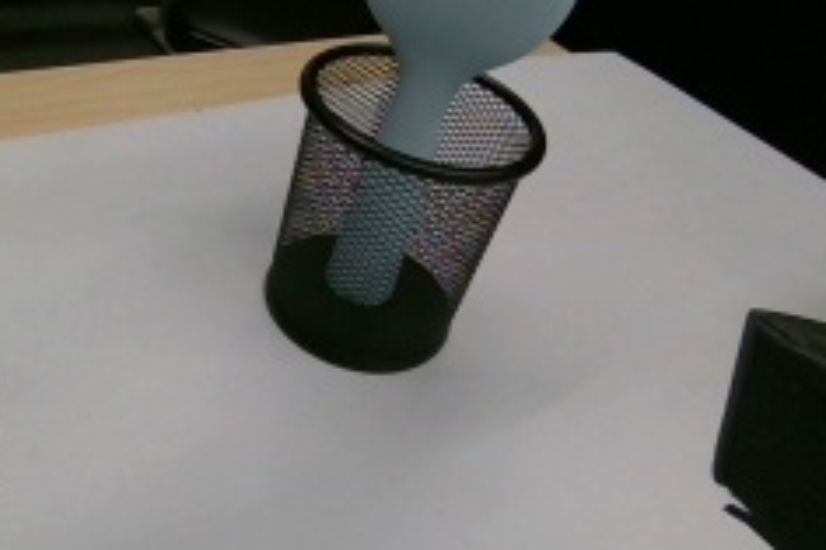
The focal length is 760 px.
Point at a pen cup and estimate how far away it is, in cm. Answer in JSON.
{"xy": [369, 338], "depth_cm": 29.8}
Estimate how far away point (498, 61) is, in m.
0.252
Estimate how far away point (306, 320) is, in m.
0.303
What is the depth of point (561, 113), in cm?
52.0
